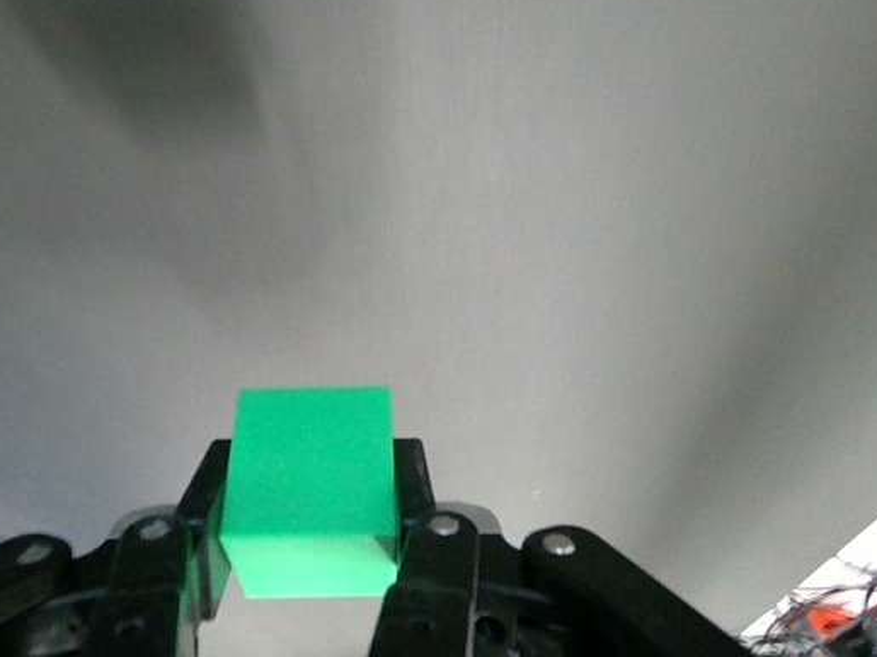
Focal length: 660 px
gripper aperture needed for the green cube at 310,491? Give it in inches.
1.3 inches
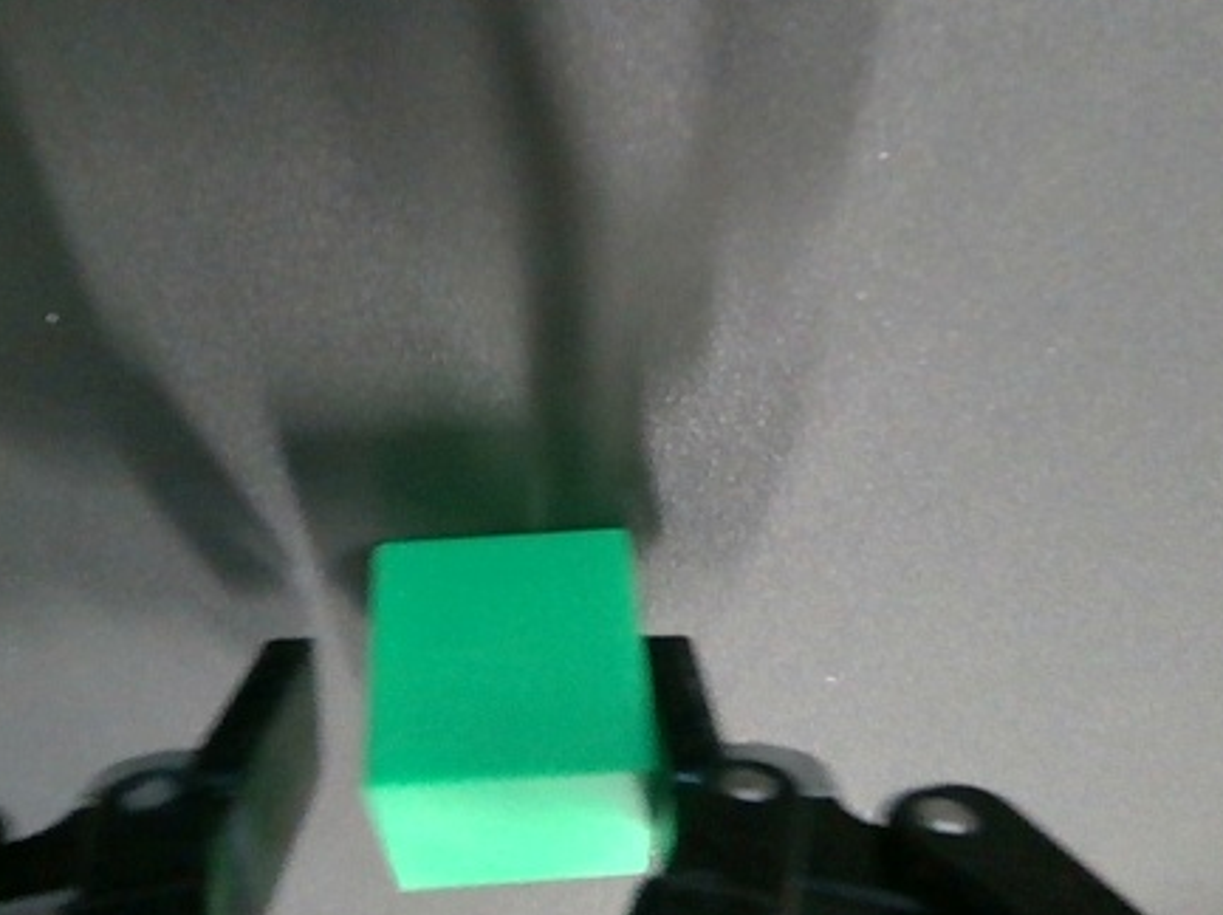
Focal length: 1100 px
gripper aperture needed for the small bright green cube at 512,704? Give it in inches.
1.4 inches
